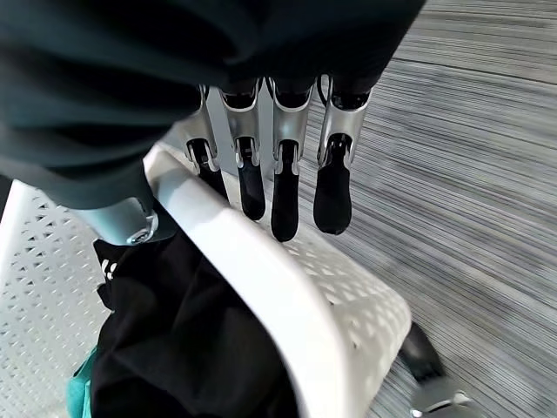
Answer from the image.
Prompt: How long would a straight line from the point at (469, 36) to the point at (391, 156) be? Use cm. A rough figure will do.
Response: Straight line: 28 cm.

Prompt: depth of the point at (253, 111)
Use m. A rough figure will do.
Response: I'd estimate 0.13 m.

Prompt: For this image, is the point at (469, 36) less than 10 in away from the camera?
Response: no

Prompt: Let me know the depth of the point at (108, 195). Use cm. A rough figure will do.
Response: 8 cm or so.

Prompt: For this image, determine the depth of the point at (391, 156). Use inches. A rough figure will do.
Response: 24 in.

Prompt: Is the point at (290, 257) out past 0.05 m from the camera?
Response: yes

